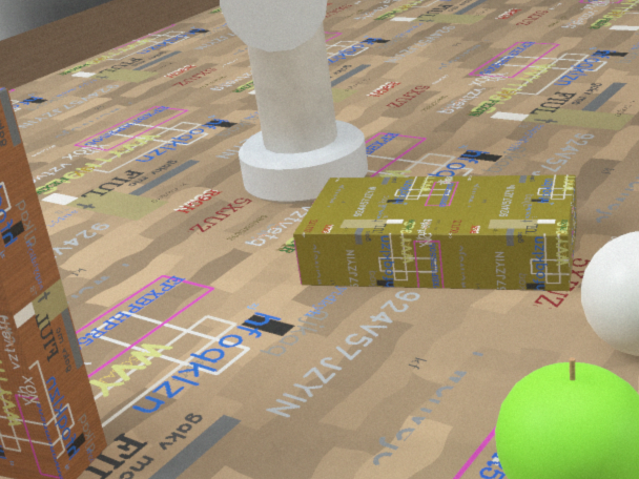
Operator: Camera distance of pixel (444,249) (centimetres)? Roughly is fine. Tell me briefly.
Robot: I'd estimate 62 cm.
Operator: Checking: how far is pixel (40,227) from my camera right now (centimetres)? Roughly is fine. Tell me briefly.
Robot: Around 47 cm.
Operator: Is pixel (114,390) nearer to the point the photo was taken from than pixel (407,201)?
Robot: yep
Operator: From the viewpoint of this shot, is pixel (73,395) under 30 cm away?
Robot: nope
Operator: Is pixel (504,444) nearer to the camera than pixel (291,233), or the other way round? Tell me briefly.
Robot: Pixel (504,444), it seems.
Operator: what's the real distance pixel (40,227) to pixel (407,201)
(in centimetres) Roughly is fine. Tell me briefly.
Robot: Roughly 27 cm in a straight line.
